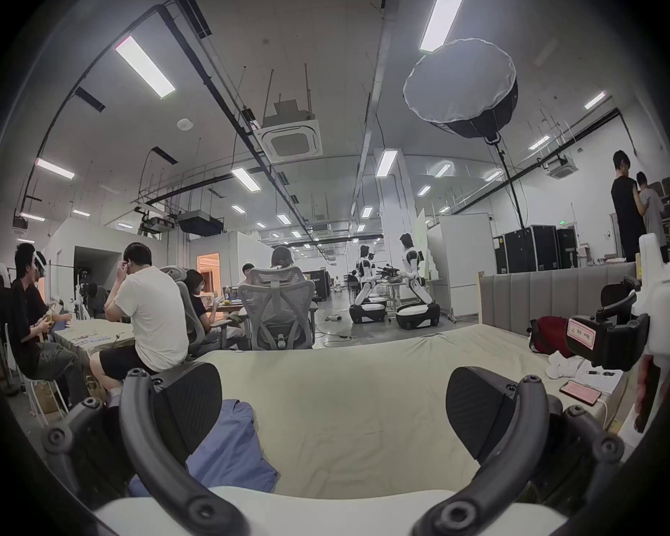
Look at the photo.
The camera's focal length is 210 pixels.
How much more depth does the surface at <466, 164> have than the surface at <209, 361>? 17.4 ft.
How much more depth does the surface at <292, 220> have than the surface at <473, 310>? 18.4 ft.
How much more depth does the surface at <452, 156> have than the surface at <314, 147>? 9.6 ft.
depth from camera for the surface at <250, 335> 5.0 ft.
